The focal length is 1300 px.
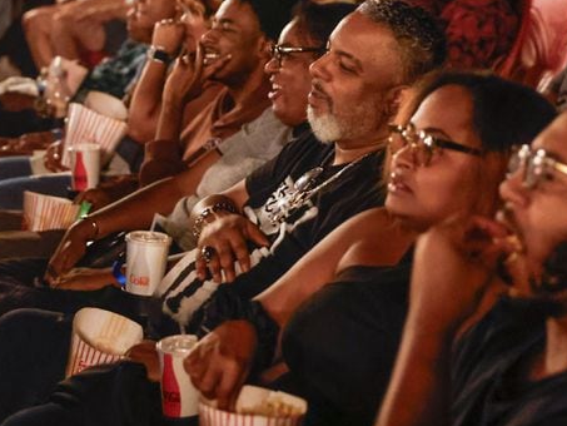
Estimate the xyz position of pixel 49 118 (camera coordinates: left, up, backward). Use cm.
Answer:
(80, 32, -450)

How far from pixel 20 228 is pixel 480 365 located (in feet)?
6.59

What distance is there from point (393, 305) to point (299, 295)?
0.88 ft

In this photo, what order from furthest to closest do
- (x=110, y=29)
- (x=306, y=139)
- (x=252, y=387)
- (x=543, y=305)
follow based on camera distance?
(x=110, y=29) > (x=306, y=139) > (x=252, y=387) > (x=543, y=305)

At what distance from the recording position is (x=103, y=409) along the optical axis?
81.4 inches

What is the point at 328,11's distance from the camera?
279cm

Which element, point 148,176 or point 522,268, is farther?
point 148,176

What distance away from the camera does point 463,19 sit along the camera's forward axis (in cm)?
398

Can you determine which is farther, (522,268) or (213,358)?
(213,358)

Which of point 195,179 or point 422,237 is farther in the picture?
point 195,179

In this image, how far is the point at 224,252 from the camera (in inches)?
92.1

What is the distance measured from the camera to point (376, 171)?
2.25m

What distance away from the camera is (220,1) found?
351cm

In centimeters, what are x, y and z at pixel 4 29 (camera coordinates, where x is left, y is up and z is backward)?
(141, 93, -666)

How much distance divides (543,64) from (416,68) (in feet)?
5.48

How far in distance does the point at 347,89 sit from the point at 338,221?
32 centimetres

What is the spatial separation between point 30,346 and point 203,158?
2.48ft

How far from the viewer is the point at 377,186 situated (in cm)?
219

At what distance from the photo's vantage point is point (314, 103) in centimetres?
243

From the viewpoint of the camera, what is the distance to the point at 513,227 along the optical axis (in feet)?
4.67

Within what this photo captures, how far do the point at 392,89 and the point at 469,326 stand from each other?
85 centimetres

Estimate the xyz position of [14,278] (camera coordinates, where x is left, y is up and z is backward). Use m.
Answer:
(0.60, -0.15, -2.96)

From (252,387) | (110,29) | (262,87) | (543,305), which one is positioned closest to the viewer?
(543,305)
